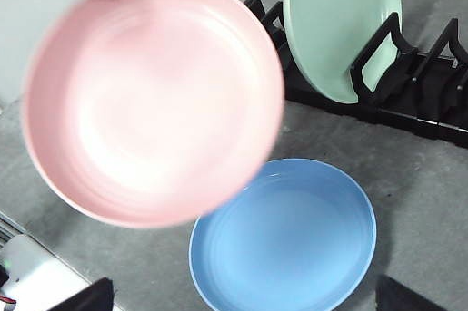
Tell me whether the blue plate near x=278, y=257 sits left of the fingers. True or false? Answer: false
How long is a straight line from the fingertips to the pink plate near x=153, y=106 in cm? Just the number. Answer: 25.3
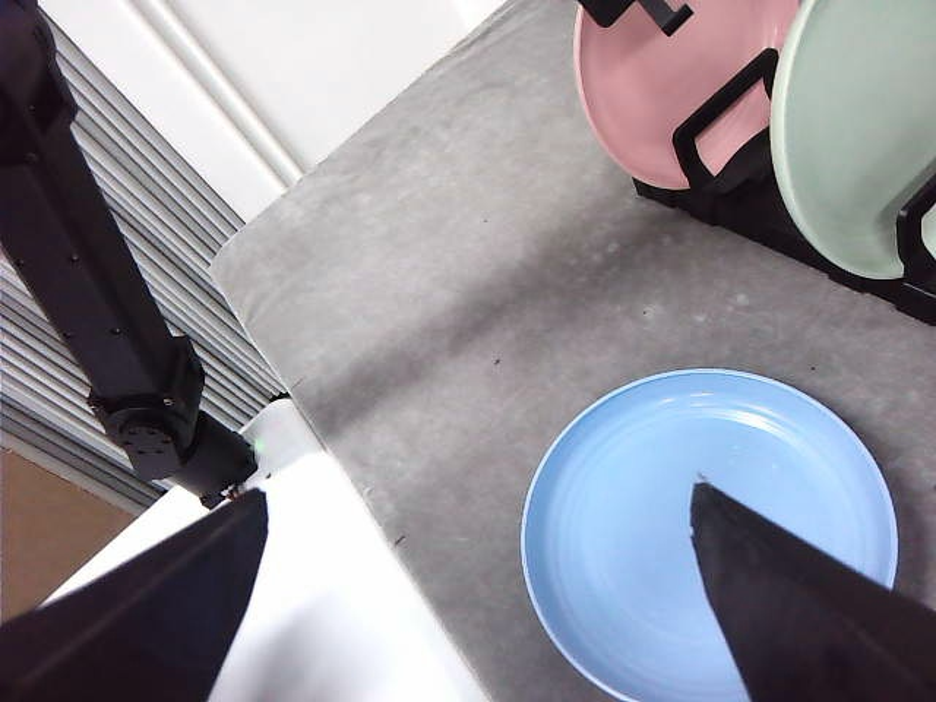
Tell me whether the blue plate near x=609, y=559 sits left of the fingers. True or false? Answer: false
